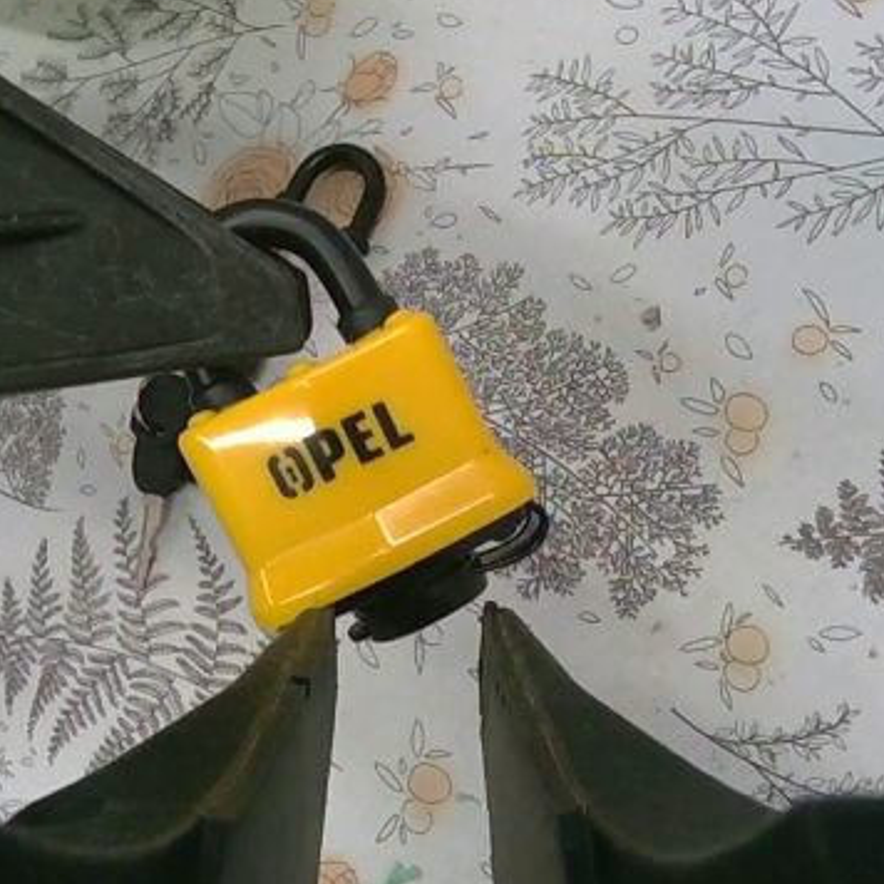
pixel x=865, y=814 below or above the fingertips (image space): Below.
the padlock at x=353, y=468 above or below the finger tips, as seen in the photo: Above.
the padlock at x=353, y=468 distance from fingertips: 2.6 centimetres.
